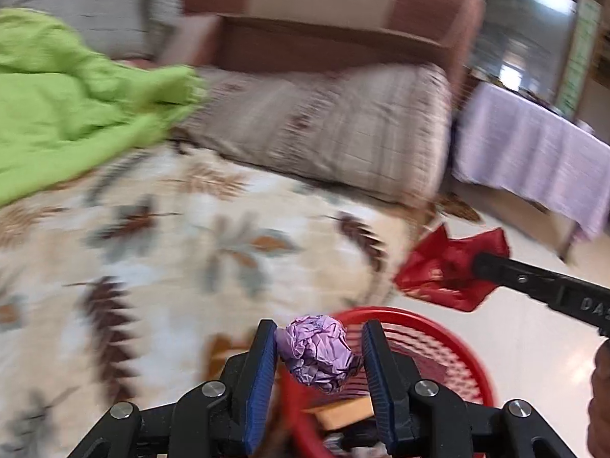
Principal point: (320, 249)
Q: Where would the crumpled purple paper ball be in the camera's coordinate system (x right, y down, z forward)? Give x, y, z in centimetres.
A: (-0.1, 3.7, 10.3)
